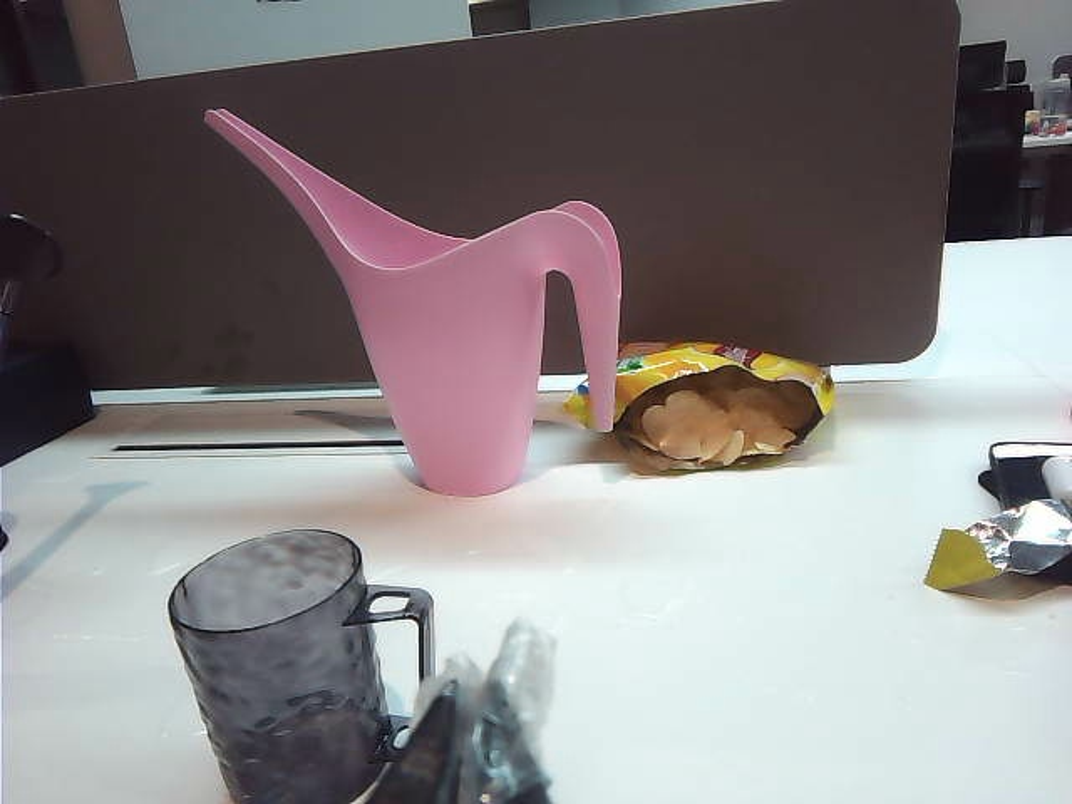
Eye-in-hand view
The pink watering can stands 0.250 metres high.
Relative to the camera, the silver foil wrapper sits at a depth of 0.411 metres.
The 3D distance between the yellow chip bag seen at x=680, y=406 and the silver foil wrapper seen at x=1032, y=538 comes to 0.268 metres.
